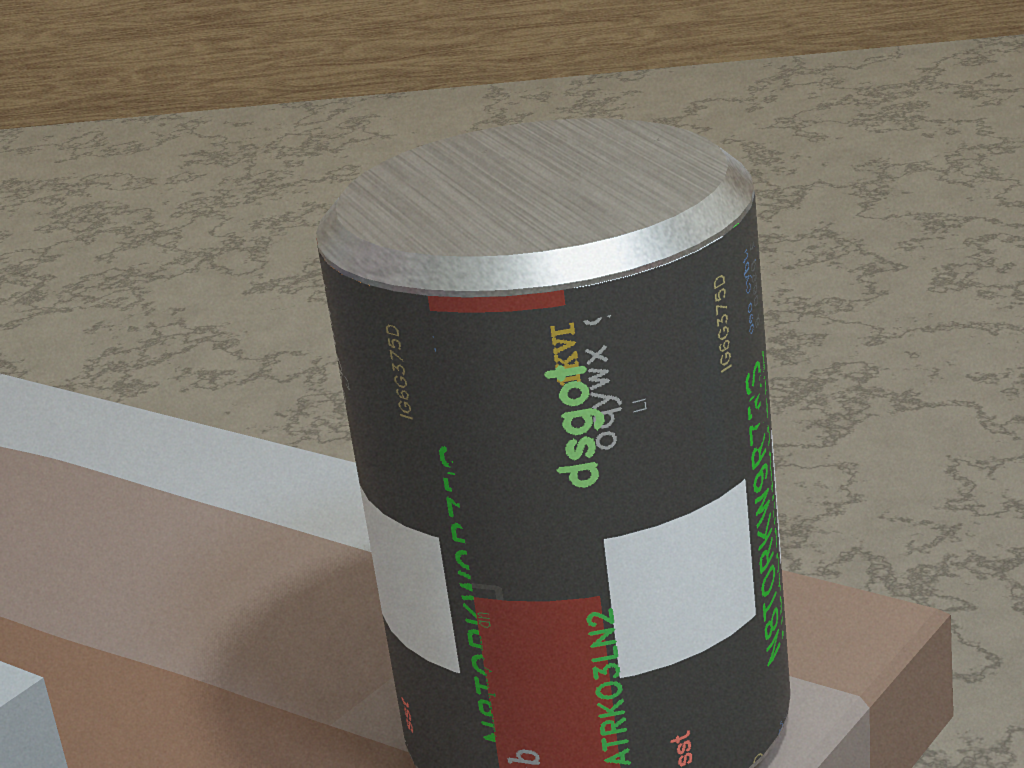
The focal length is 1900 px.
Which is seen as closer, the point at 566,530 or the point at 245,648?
the point at 566,530

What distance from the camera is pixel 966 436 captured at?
2.153 m

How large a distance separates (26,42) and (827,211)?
1717 millimetres

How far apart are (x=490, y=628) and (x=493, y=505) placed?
24 millimetres

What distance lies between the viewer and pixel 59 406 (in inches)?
20.88

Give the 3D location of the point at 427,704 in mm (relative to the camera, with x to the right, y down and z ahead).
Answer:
(-15, 57, 336)

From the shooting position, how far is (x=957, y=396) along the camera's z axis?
2244 millimetres

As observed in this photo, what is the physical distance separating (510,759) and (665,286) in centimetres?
9.0

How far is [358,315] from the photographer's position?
30.5 centimetres

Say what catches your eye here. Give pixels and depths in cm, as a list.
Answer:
- can [565, 445]: 29.8 cm

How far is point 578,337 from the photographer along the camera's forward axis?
0.955 ft

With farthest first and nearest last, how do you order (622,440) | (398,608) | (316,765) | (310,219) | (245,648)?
(310,219), (245,648), (316,765), (398,608), (622,440)

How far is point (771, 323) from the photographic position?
2.497 metres

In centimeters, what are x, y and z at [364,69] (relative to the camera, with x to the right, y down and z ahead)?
(-28.5, -60.9, 367.6)

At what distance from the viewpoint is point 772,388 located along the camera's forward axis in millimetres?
2323

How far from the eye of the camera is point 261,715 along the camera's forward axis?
0.381m

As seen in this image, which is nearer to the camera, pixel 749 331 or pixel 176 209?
pixel 749 331

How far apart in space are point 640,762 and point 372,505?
6.4cm
